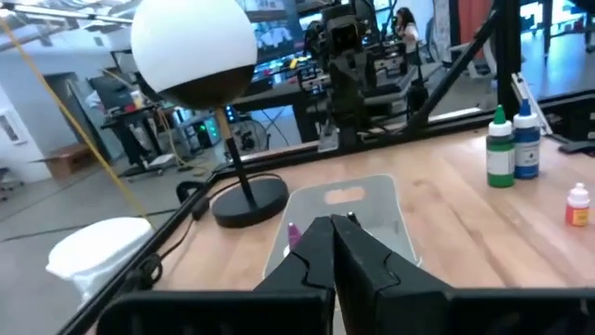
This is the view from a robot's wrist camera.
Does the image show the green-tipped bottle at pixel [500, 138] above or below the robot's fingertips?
Above
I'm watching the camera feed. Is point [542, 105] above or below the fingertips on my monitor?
Above
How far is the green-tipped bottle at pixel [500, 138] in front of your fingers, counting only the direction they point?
Roughly 31.6 cm
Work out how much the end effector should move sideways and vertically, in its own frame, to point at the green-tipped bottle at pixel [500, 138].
27.2 cm right, 4.6 cm down
